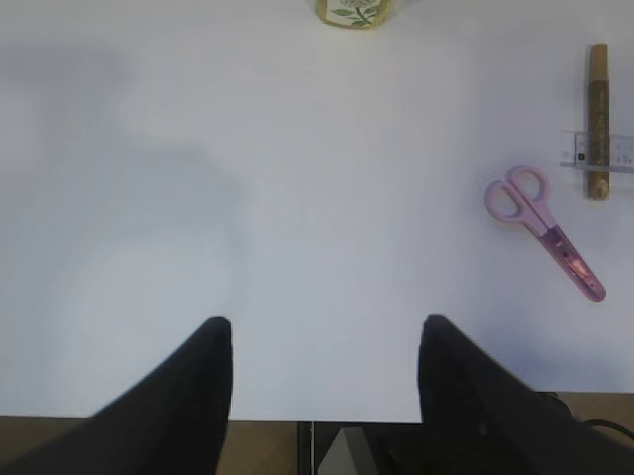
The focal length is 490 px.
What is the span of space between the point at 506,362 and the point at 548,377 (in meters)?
0.035

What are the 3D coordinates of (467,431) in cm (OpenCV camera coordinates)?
(2.7, 3.8, 8.9)

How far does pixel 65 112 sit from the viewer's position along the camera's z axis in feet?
1.270

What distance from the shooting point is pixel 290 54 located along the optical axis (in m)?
0.401

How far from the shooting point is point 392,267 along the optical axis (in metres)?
0.389

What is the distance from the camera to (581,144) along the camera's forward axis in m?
0.404

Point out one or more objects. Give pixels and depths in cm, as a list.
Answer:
- pink scissors [546, 227]: 39.4 cm

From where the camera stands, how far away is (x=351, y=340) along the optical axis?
1.252ft

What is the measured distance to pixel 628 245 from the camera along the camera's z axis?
399 millimetres

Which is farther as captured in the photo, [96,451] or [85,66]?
[85,66]

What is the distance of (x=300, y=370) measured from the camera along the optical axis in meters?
0.378

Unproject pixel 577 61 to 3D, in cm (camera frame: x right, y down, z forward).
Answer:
(21.8, -13.4, 41.2)

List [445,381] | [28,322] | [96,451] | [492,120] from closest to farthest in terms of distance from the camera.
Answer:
[96,451] < [445,381] < [28,322] < [492,120]

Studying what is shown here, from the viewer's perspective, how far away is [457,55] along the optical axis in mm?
408

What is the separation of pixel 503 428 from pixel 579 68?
0.421m

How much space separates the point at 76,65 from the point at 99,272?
0.166 meters

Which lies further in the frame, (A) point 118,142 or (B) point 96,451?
(A) point 118,142

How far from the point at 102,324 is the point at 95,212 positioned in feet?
0.282
